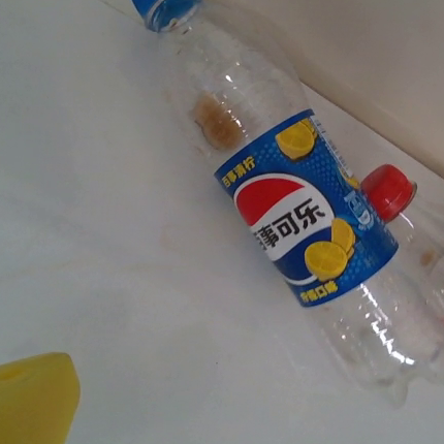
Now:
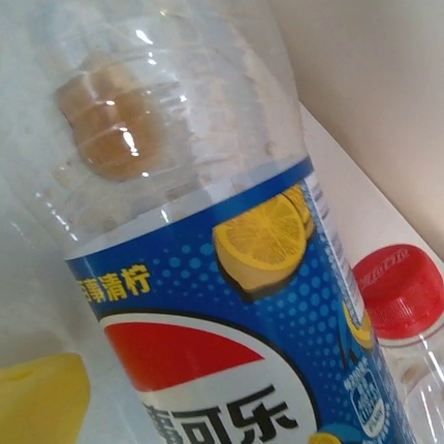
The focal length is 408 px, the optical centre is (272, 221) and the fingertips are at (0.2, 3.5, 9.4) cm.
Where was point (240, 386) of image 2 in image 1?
[297, 200]
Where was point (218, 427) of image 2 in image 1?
[292, 222]
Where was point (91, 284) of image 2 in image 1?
[230, 174]
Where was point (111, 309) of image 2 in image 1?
[239, 182]
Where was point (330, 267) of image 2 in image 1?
[328, 151]
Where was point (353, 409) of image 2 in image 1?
[350, 210]
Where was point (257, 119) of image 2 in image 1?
[282, 94]
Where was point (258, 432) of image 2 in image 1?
[309, 220]
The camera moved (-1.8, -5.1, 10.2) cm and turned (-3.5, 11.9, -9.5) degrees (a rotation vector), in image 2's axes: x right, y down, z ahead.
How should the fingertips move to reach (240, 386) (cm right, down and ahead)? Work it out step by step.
Match in image 1: (297, 200)
Lens distortion: small
Corrected for the turn = (297, 200) rotated by (3.5, -11.9, 9.5) degrees = (217, 172)
Disparity in y = 172 - 386 = -214 px
Pixels from centre = 172 - 221 = -49 px
Depth = (focal length · move down - pixels from centre · move ahead) / disparity = (408 · (-5.1) - (-49) · 10.2) / (-214) = (-2080.8 - (-499.8)) / (-214) = -1581 / (-214) = 7.4 cm
Right of the camera = (x - centre x) · depth / focal length = (240 - 272) · 7.4 / 408 = -0.6 cm
Down from the camera = (y - centre y) · depth / focal length = (386 - 221) · 7.4 / 408 = 3.0 cm
Offset = (right, down, depth) - fingertips = (-0.6, 3.0, 7.4) - (0.2, 3.5, 9.4) = (-0.8, -0.5, -2.0) cm
Between the fingers? maybe
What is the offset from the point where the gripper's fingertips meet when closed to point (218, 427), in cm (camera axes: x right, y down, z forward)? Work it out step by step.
Match in image 1: (292, 222)
Lens distortion: small
Corrected for the turn = (292, 222) rotated by (3.5, -11.9, 9.5) degrees = (209, 193)
Disparity in y = 193 - 427 = -234 px
Pixels from centre = 193 - 221 = -28 px
Depth = (focal length · move down - pixels from centre · move ahead) / disparity = (408 · (-5.1) - (-28) · 10.2) / (-234) = (-2080.8 - (-285.6)) / (-234) = -1795.2 / (-234) = 7.7 cm
Right of the camera = (x - centre x) · depth / focal length = (218 - 272) · 7.7 / 408 = -1.0 cm
Down from the camera = (y - centre y) · depth / focal length = (427 - 221) · 7.7 / 408 = 3.9 cm
Offset = (right, down, depth) - fingertips = (-1.0, 3.9, 7.7) - (0.2, 3.5, 9.4) = (-1.2, 0.4, -1.7) cm
Between the fingers? yes
